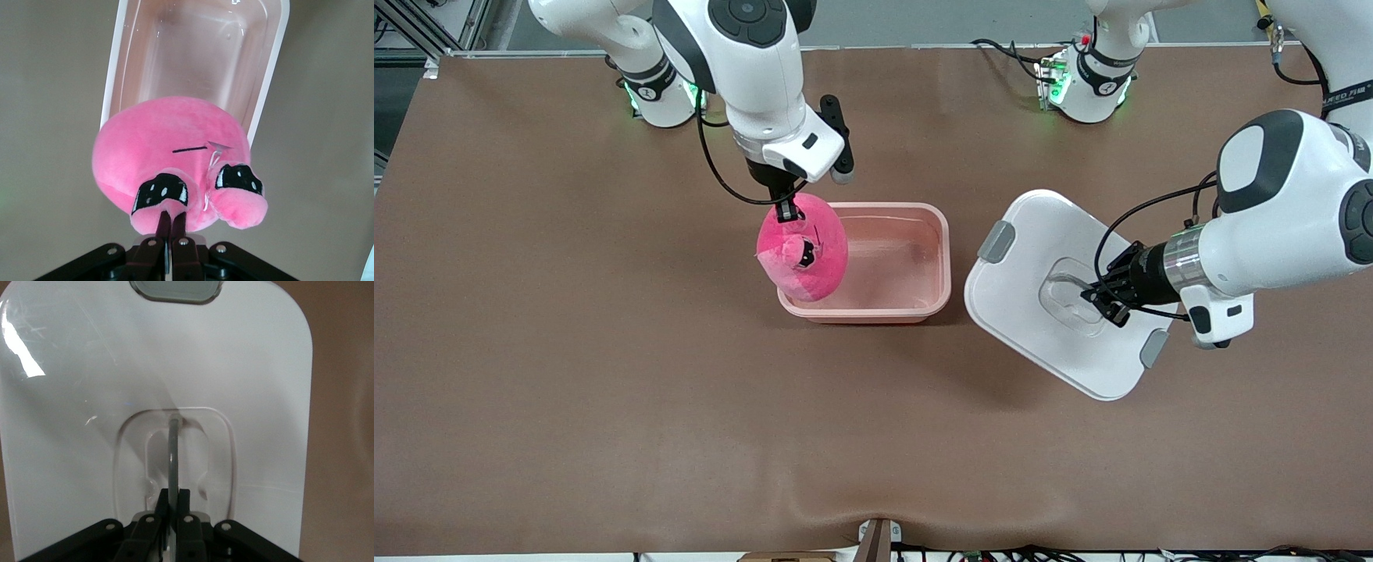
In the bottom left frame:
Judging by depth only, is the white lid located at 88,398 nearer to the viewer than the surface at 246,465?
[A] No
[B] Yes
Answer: [B]
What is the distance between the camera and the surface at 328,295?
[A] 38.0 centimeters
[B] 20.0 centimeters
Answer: [A]
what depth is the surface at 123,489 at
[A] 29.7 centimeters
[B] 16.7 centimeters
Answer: [B]
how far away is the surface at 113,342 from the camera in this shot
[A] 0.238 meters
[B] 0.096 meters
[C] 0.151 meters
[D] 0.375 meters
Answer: [C]
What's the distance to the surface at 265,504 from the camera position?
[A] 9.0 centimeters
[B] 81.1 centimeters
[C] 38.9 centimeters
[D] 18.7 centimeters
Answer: [D]
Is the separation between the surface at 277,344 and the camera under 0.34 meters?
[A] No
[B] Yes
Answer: [B]
